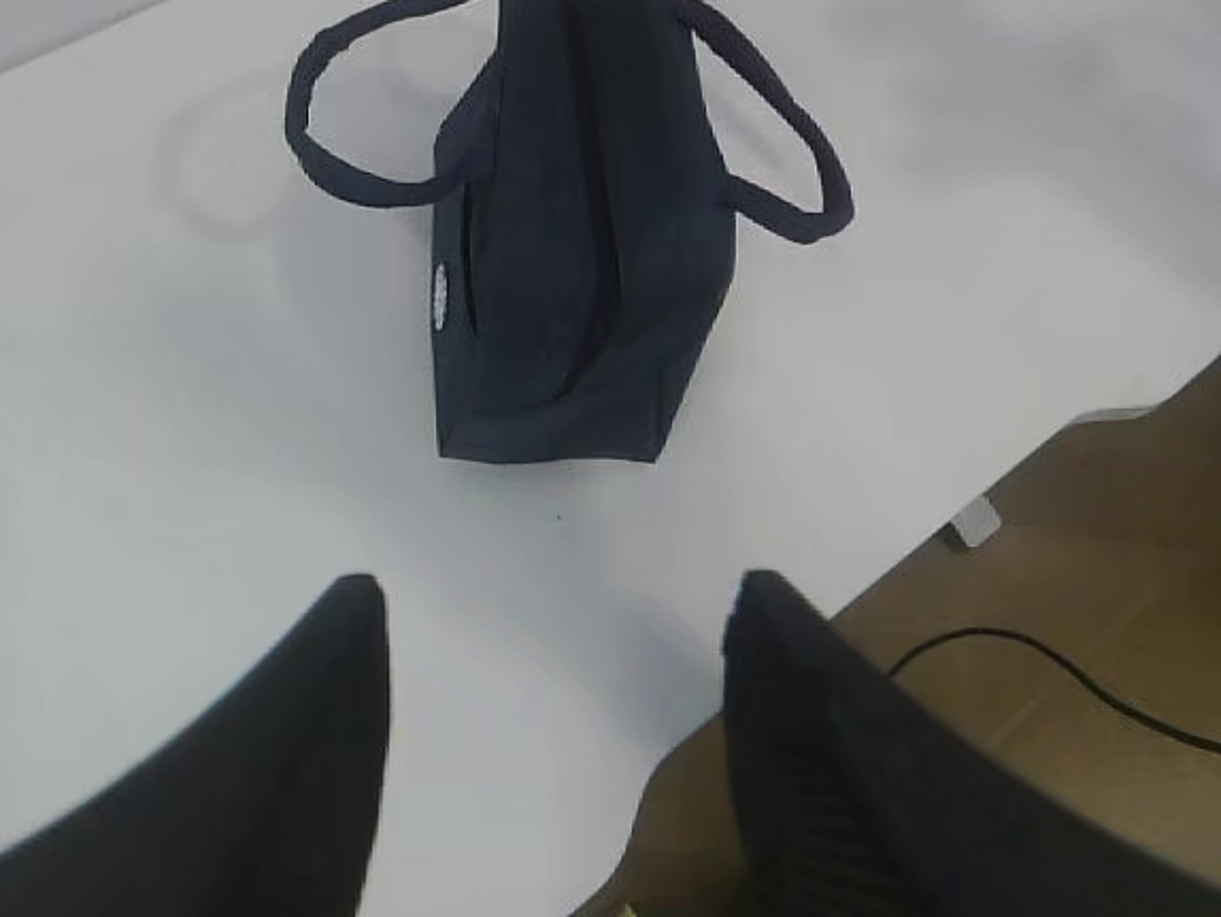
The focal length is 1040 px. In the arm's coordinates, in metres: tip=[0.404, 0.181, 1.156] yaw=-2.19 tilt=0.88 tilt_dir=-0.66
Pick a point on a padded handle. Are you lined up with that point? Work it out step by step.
Padded handle: at (335, 173)
Going straight down, the gripper lands at: (501, 882)
Offset right in the picture ≈ -0.082 m
Offset up in the picture ≈ 0.260 m
Picture right, in the arm's axes = (cos(yaw), sin(yaw)) = (cos(-2.19), sin(-2.19)) = (-0.580, -0.814)
Picture up, in the arm's axes = (-sin(yaw), cos(yaw)) = (0.814, -0.580)
Move = offset right * picture right + offset up * picture up = -0.082 * (-0.580, -0.814) + 0.260 * (0.814, -0.580) = (0.259, -0.084) m
Goal = tip + move = (0.404, 0.181) + (0.259, -0.084) = (0.663, 0.097) m
Length of the move = sqrt(0.259^2 + (-0.084)^2) = 0.272 m
Lined up (within 0.02 m)? 0.272 >= 0.02, so no
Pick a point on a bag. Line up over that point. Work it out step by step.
Bag: at (586, 194)
Going straight down, the gripper lands at: (501, 882)
Offset right in the picture ≈ 0.026 m
Offset up in the picture ≈ 0.255 m
Picture right, in the arm's axes = (cos(yaw), sin(yaw)) = (cos(-2.19), sin(-2.19)) = (-0.580, -0.814)
Picture up, in the arm's axes = (-sin(yaw), cos(yaw)) = (0.814, -0.580)
Move = offset right * picture right + offset up * picture up = 0.026 * (-0.580, -0.814) + 0.255 * (0.814, -0.580) = (0.192, -0.169) m
Goal = tip + move = (0.404, 0.181) + (0.192, -0.169) = (0.596, 0.012) m
Length of the move = sqrt(0.192^2 + (-0.169)^2) = 0.256 m
Lined up before moving (within 0.02 m)? 0.256 >= 0.02, so no
